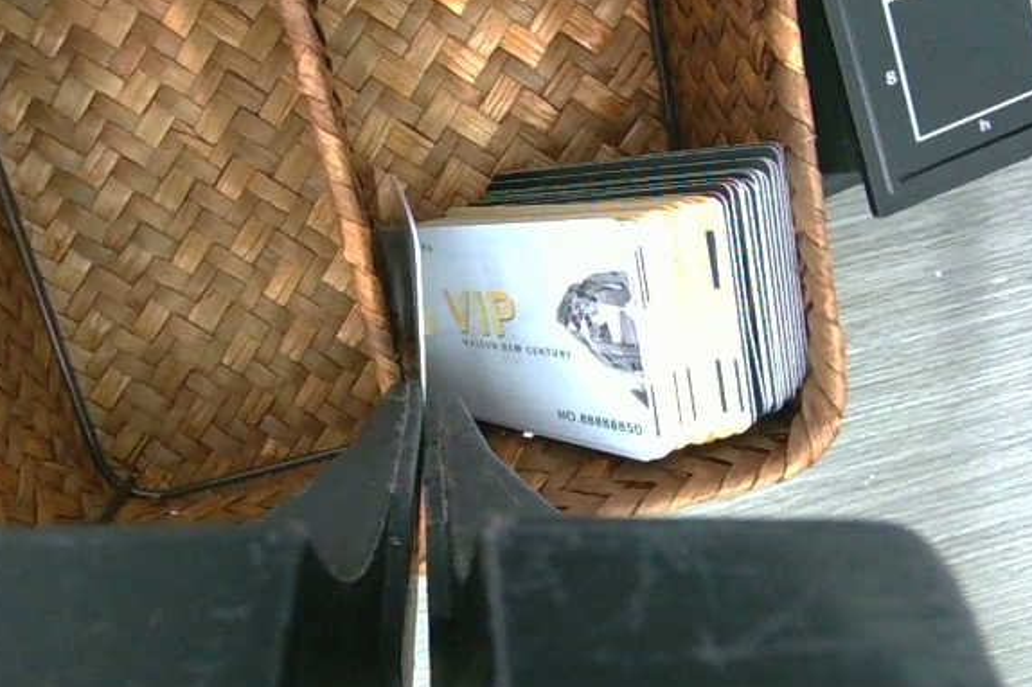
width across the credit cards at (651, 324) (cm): 9.0
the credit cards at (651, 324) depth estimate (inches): 6.4
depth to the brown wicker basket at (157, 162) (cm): 22.4
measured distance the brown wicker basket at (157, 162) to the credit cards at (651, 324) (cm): 14.7
